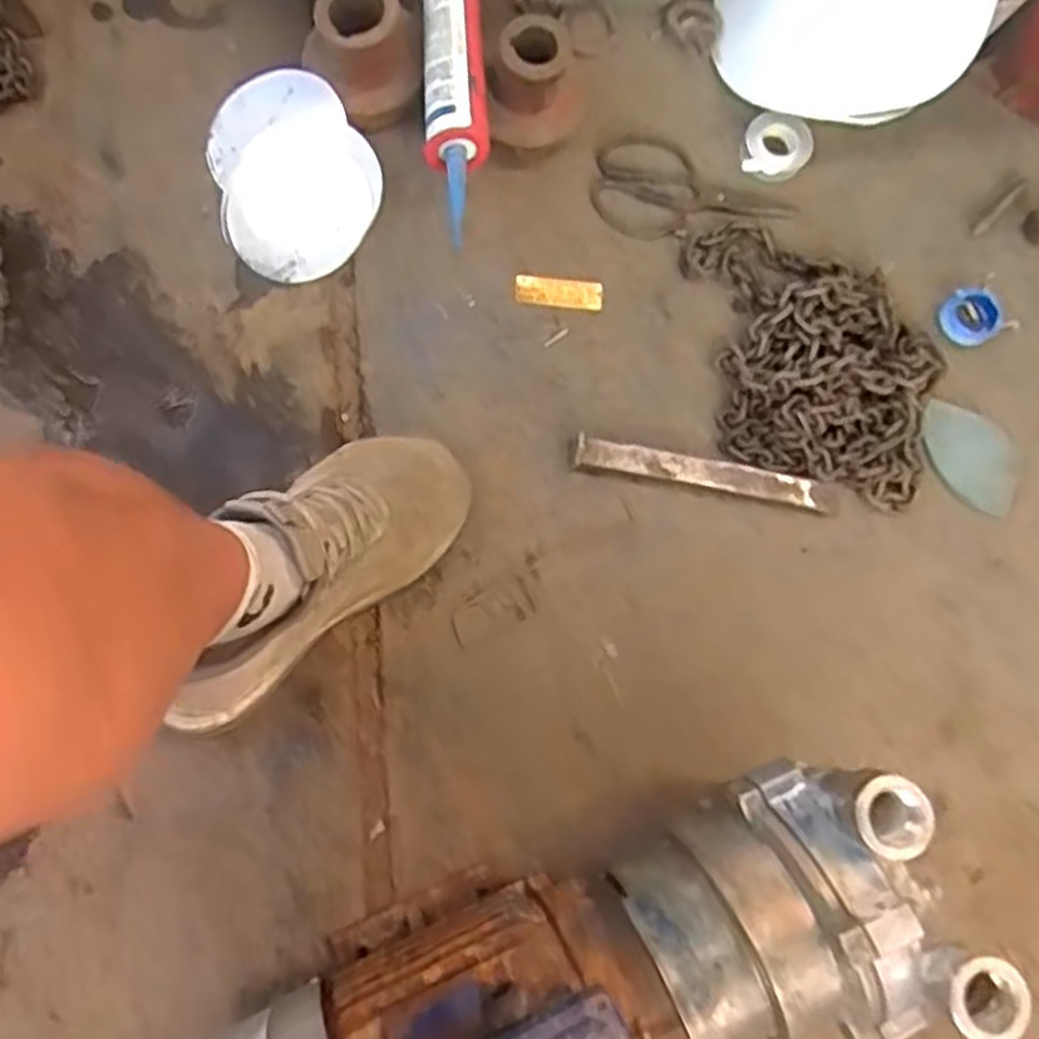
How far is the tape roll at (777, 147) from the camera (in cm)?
80.5
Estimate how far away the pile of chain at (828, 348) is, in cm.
75.8
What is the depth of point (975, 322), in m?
0.769
